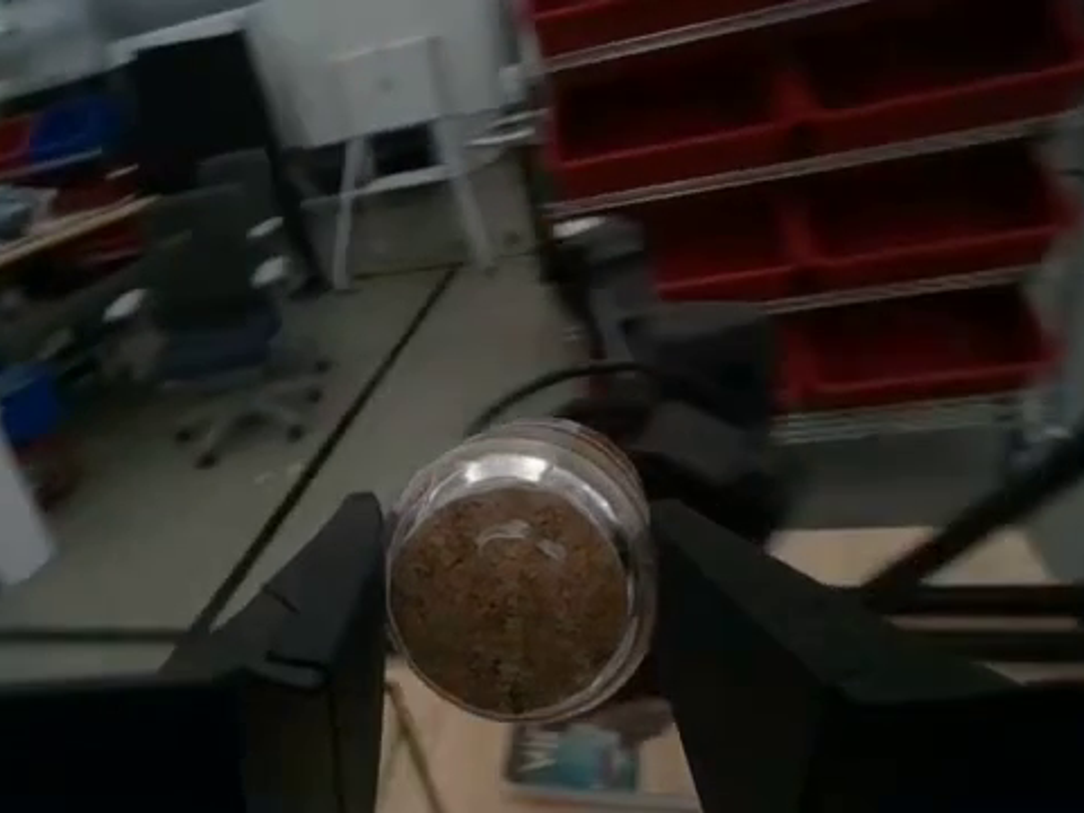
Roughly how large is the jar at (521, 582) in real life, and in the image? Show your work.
Actual size ~ 3.8 cm
Edge pixels: (521, 421), (521, 721)
Size in pixels = 721 - 421 = 300 px
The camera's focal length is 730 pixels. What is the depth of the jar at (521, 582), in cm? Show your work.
Distance from the camera = focal length * actual size / size in pixels = 730 * 3.8 / 300 = 9.2 cm
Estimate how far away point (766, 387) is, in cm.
36.1
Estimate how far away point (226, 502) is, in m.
2.781
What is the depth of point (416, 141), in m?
4.689
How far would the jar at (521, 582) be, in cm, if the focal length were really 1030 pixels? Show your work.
Distance from the camera = focal length * actual size / size in pixels = 1030 * 3.8 / 300 = 13.0 cm
